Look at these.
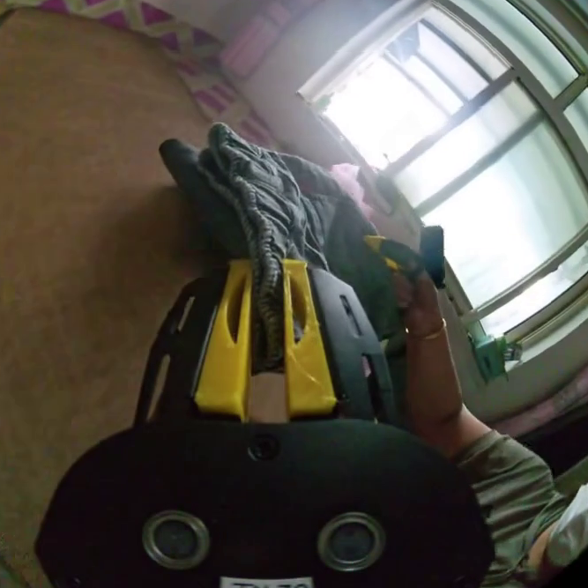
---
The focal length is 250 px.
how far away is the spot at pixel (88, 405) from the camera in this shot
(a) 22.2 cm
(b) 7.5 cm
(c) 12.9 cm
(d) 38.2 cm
a

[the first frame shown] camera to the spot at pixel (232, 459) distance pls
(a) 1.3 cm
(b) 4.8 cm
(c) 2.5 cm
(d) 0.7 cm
b

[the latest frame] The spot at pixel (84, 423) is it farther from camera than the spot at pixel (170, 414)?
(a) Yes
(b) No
a

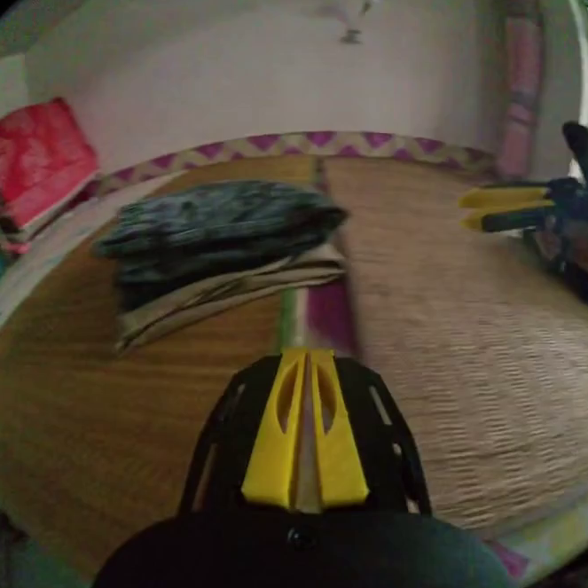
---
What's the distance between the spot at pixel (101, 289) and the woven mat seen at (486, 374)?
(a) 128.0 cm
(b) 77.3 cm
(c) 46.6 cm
b

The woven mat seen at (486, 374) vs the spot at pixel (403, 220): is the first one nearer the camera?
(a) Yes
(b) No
a

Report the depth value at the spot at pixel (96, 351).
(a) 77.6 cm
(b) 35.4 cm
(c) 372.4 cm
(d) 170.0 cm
b

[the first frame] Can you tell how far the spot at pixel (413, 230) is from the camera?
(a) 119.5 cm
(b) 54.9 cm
a

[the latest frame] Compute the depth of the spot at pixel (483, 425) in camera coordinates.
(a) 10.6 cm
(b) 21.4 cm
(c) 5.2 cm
b

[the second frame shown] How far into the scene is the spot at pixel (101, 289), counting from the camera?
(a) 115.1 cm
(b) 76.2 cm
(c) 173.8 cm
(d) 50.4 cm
d

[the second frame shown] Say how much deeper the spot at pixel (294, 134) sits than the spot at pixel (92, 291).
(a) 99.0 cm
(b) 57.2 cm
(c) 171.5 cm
a

